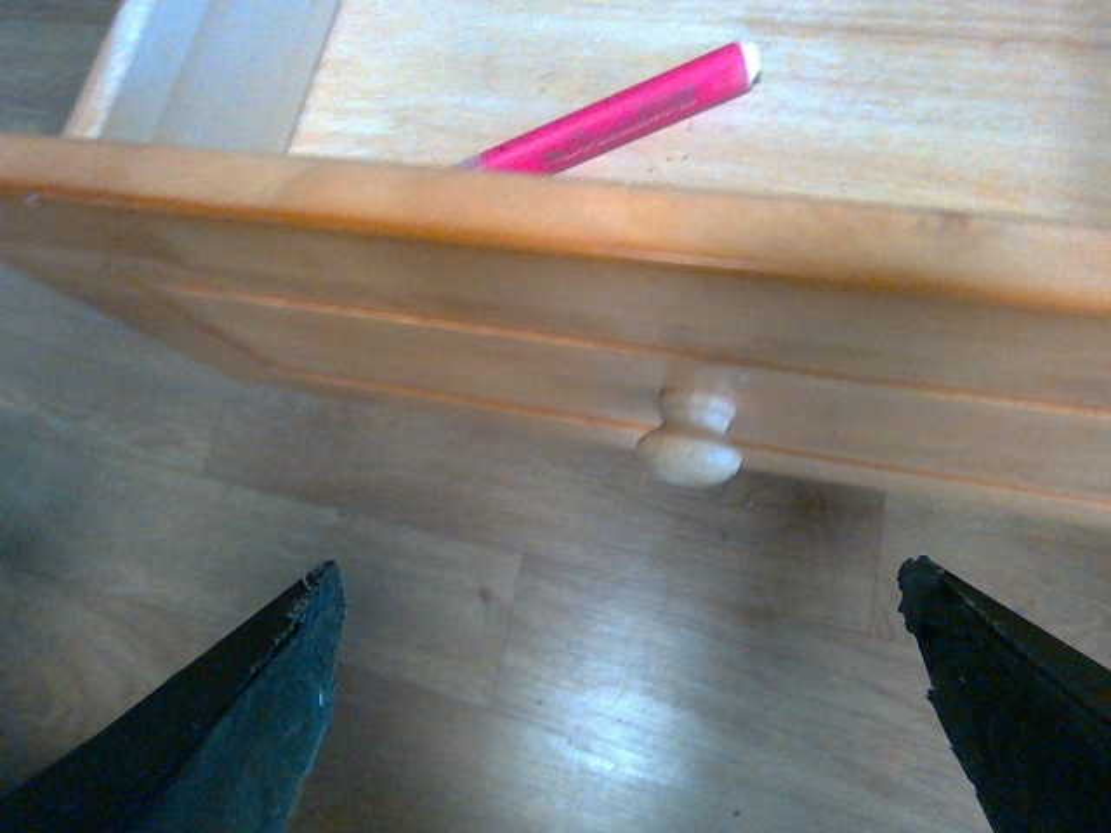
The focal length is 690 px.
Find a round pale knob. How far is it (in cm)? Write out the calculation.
Location: (688, 452)
Endpoints: (689, 393), (689, 485)
Size in pixels = 485 − 393 = 92 px
Real size ≈ 2.2 cm
Depth = focal length × real size / size in pixels = 690 × 2.2 / 92 = 16.5 cm
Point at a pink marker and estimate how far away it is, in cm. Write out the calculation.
Location: (719, 77)
Endpoints: (606, 98), (625, 143)
Size in pixels = √((625 − 606)² + (143 − 98)²) = 49 px
Real size ≈ 1.6 cm
Depth = focal length × real size / size in pixels = 690 × 1.6 / 49 = 22.5 cm
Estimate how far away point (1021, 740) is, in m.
0.077
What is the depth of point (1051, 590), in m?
0.442
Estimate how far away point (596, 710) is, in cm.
47.0
